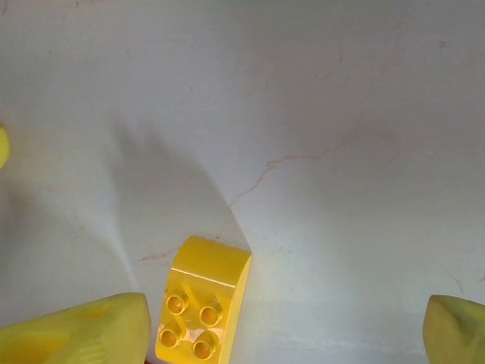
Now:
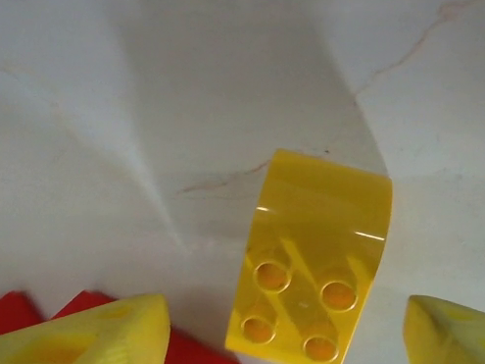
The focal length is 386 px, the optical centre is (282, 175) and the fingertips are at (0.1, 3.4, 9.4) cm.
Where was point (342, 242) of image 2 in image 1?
[214, 287]
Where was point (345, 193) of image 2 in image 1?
[220, 261]
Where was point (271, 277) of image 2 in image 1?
[175, 304]
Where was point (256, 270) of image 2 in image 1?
[167, 301]
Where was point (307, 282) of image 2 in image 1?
[195, 309]
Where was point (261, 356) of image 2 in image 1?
[174, 361]
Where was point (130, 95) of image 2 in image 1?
[115, 205]
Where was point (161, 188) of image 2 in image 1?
[129, 258]
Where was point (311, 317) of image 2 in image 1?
[197, 330]
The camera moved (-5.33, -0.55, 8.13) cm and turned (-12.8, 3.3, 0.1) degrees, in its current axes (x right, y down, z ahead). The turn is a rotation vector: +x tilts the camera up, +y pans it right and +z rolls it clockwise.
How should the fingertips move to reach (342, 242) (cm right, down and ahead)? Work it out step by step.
Same point in image 1: (214, 287)
Lens distortion: small
With the camera's turn undone = (214, 287) rotated by (12.8, -3.3, -0.1) degrees = (194, 199)
Disparity in x = 194 − 342 = -148 px
Pixels from centre = 194 − 282 = -88 px
Depth = (focal length × move right − pixels from centre × move ahead) ÷ disparity = (386 × (-5.33) − (-88) × 8.13) ÷ (-148) = (-2057.38 − (-715.44)) ÷ (-148) = -1341.94 ÷ (-148) = 9.1 cm
Right of the camera = (x − centre x) × depth ÷ focal length = (342 − 282) × 9.1 ÷ 386 = 1.4 cm
Down from the camera = (y − centre y) × depth ÷ focal length = (242 − 175) × 9.1 ÷ 386 = 1.6 cm
Offset = (right, down, depth) − fingertips = (1.4, 1.6, 9.1) − (0.1, 3.4, 9.4) = (1.3, -1.8, -0.3) cm
Between the fingers? maybe
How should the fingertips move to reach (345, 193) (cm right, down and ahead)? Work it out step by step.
Same point in image 1: (220, 261)
Lens distortion: small
With the camera's turn undone = (220, 261) rotated by (12.8, -3.3, -0.1) degrees = (199, 174)
Disparity in x = 199 − 345 = -146 px
Pixels from centre = 199 − 282 = -83 px
Depth = (focal length × move right − pixels from centre × move ahead) ÷ disparity = (386 × (-5.33) − (-83) × 8.13) ÷ (-146) = (-2057.38 − (-674.79)) ÷ (-146) = -1382.59 ÷ (-146) = 9.5 cm
Right of the camera = (x − centre x) × depth ÷ focal length = (345 − 282) × 9.5 ÷ 386 = 1.6 cm
Down from the camera = (y − centre y) × depth ÷ focal length = (193 − 175) × 9.5 ÷ 386 = 0.4 cm
Offset = (right, down, depth) − fingertips = (1.6, 0.4, 9.5) − (0.1, 3.4, 9.4) = (1.5, -3.0, 0.1) cm
Between the fingers? no
